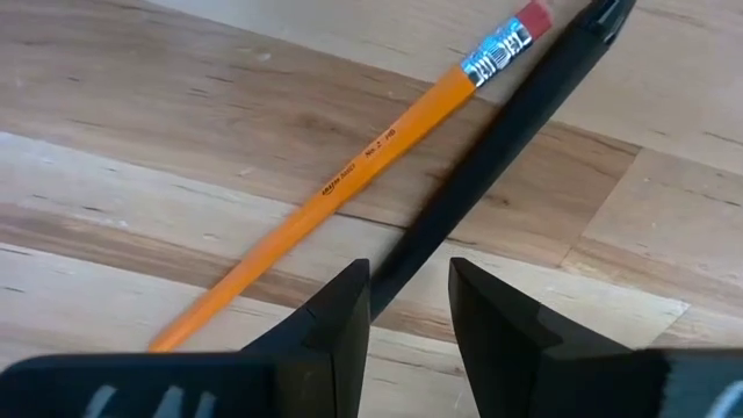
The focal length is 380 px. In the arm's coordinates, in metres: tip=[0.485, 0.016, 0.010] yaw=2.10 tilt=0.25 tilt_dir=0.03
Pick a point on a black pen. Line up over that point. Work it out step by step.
Black pen: pixel (499, 146)
Going straight down, the gripper lands at: (416, 260)
Offset right in the picture ≈ 0.019 m
Offset up in the picture ≈ 0.036 m
Picture right, in the arm's axes = (cos(yaw), sin(yaw)) = (cos(2.10), sin(2.10)) = (-0.505, 0.863)
Picture up, in the arm's axes = (-sin(yaw), cos(yaw)) = (-0.863, -0.505)
Move = offset right · picture right + offset up · picture up = 0.019 · (-0.505, 0.863) + 0.036 · (-0.863, -0.505) = (-0.041, -0.002) m
Goal = tip + move = (0.485, 0.016) + (-0.041, -0.002) = (0.444, 0.014) m
Distance to move = √((-0.041)² + (-0.002)²) = 0.041 m
Lined up already (within 0.02 m)? 0.041 ≥ 0.02, so no
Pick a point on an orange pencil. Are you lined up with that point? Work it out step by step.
Orange pencil: pixel (337, 185)
Going straight down, the gripper lands at: (416, 260)
Offset right in the picture ≈ -0.024 m
Offset up in the picture ≈ 0.023 m
Picture right, in the arm's axes = (cos(yaw), sin(yaw)) = (cos(2.10), sin(2.10)) = (-0.505, 0.863)
Picture up, in the arm's axes = (-sin(yaw), cos(yaw)) = (-0.863, -0.505)
Move = offset right · picture right + offset up · picture up = -0.024 · (-0.505, 0.863) + 0.023 · (-0.863, -0.505) = (-0.008, -0.032) m
Goal = tip + move = (0.485, 0.016) + (-0.008, -0.032) = (0.477, -0.016) m
Distance to move = √((-0.008)² + (-0.032)²) = 0.033 m
Lined up (within 0.02 m)? 0.033 ≥ 0.02, so no
